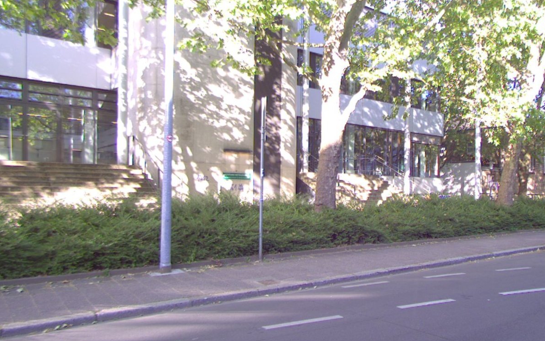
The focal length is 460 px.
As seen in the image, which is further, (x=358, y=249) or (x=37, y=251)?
(x=358, y=249)

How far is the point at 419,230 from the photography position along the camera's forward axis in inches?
490

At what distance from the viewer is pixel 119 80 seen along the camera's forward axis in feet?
55.9

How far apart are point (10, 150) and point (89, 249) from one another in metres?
13.2

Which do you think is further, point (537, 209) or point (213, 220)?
point (537, 209)

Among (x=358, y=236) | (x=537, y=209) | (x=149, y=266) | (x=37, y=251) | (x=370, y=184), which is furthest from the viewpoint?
(x=370, y=184)

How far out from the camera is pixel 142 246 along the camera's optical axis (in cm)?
830

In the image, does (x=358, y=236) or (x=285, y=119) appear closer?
(x=358, y=236)

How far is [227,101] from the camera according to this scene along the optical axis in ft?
59.8

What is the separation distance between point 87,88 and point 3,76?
2.92 meters

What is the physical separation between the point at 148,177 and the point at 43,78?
619 centimetres

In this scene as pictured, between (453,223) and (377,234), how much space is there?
3.41 meters

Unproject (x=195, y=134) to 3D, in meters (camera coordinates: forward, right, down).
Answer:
(17.46, -2.83, -1.26)

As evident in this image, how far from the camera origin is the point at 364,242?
11.2 metres

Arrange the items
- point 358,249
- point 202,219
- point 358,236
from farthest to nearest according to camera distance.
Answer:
point 358,236, point 358,249, point 202,219

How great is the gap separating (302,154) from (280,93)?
10.3 feet

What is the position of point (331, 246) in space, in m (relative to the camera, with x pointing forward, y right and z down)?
(10.50, 1.39, 1.71)

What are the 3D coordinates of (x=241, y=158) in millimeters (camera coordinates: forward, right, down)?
(18466, -1217, -434)

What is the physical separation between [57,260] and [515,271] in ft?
26.8

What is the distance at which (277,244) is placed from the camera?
9.78m

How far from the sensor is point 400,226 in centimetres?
1224

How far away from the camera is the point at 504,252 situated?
11.1m

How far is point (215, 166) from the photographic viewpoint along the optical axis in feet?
58.6
